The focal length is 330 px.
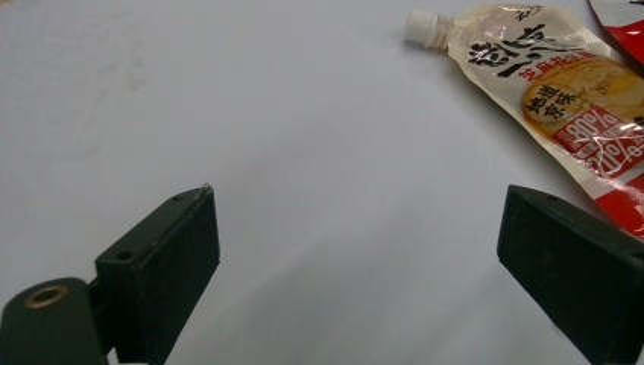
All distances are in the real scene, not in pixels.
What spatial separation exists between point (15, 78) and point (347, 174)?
239 mm

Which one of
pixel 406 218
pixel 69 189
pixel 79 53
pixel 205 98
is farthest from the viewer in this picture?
pixel 79 53

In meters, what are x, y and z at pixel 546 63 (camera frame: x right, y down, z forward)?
(0.118, -0.063, 0.173)

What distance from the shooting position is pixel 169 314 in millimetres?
70

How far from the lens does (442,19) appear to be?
19.8cm

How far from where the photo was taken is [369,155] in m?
0.17

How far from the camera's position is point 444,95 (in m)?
0.19

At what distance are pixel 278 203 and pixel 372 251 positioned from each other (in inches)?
1.93

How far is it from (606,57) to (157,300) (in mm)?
240

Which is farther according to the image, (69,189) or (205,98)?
(205,98)

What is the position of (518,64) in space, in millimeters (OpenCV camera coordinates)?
(106, -64, 177)

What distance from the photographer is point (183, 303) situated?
7.5cm

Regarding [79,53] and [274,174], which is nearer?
[274,174]

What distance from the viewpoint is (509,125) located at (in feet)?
0.56

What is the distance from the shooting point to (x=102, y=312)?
0.196ft

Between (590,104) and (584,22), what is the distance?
0.10 metres

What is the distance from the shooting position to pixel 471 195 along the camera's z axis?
15.1 cm
